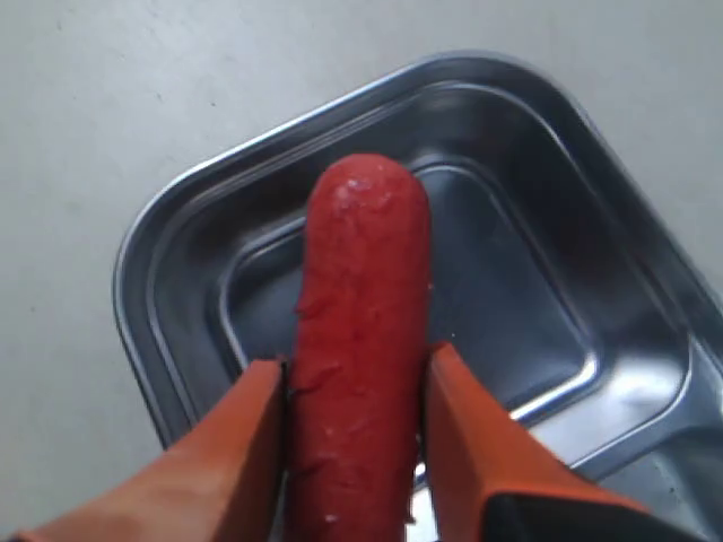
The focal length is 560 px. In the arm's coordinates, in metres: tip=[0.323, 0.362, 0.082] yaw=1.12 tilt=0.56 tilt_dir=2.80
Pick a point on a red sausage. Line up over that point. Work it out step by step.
Red sausage: pixel (359, 340)
Spot straight below the gripper: (369, 381)
Error right in the picture ~ 0.001 m
Error up in the picture ~ 0.011 m
Picture right, in the arm's axes = (cos(yaw), sin(yaw)) = (cos(1.12), sin(1.12)) = (0.436, 0.900)
Picture up, in the arm's axes = (-sin(yaw), cos(yaw)) = (-0.900, 0.436)
Move = error right * picture right + error up * picture up = 0.001 * (0.436, 0.900) + 0.011 * (-0.900, 0.436) = (-0.009, 0.006) m
New position = tip + move = (0.323, 0.362) + (-0.009, 0.006) = (0.314, 0.368) m
Length of the move = sqrt((-0.009)**2 + 0.006**2) = 0.011 m
Already lined up (within 0.02 m)? 0.011 < 0.02, so yes
